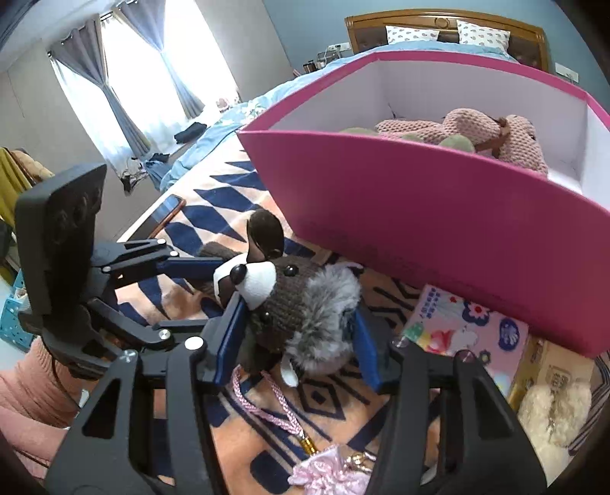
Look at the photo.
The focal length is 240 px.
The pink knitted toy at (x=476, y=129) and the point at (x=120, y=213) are 221.4 cm apart.
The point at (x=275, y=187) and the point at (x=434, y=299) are 12.5 cm apart.
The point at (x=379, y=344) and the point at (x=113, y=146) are 245.9 cm apart.
